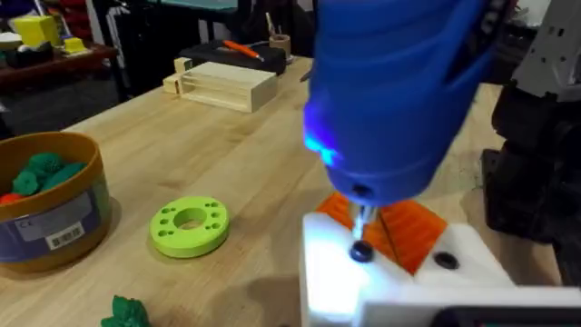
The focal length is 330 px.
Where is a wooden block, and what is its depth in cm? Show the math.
Location: (234, 87)
Endpoints: (179, 78), (275, 95)
Size in pixels = sqrt((275 - 179)^2 + (95 - 78)^2) = 97 px
Real size: about 21.6 cm
Depth = focal length * real size / size in pixels = 330 * 21.6 / 97 = 73.5 cm
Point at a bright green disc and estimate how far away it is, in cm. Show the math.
Location: (188, 225)
Endpoints: (150, 227), (228, 227)
Size in pixels = 228 - 150 = 78 px
Real size: about 8.7 cm
Depth = focal length * real size / size in pixels = 330 * 8.7 / 78 = 36.8 cm
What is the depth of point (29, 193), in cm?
34.8
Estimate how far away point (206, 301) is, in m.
0.32
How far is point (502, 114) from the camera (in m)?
0.39
